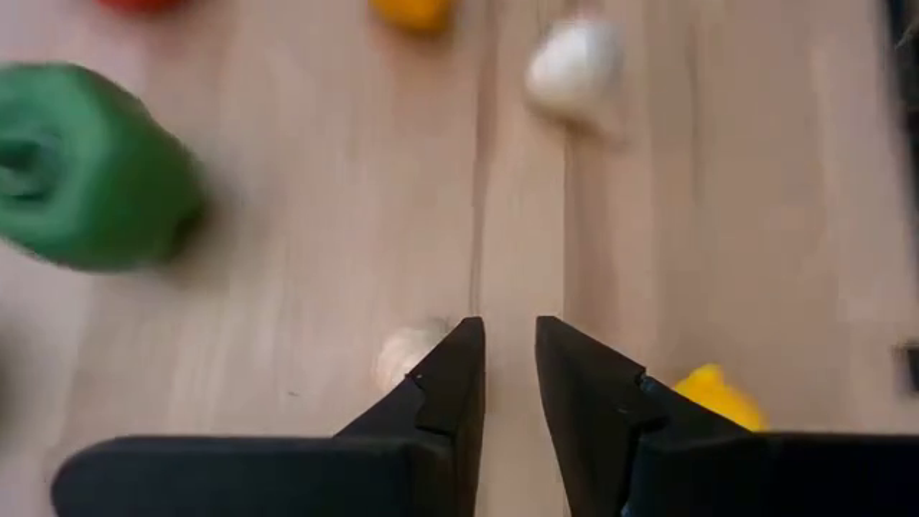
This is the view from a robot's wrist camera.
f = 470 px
Query: To get the dark green pepper located at column 101, row 188 out of the picture by the shortest sideways route, do I slide it left or right? Return JSON.
Result: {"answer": "left"}
Query: Which direction, right or left, would you tug the dark green pepper located at column 101, row 188 to get it farther from the middle of the image? Return JSON.
Result: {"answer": "left"}
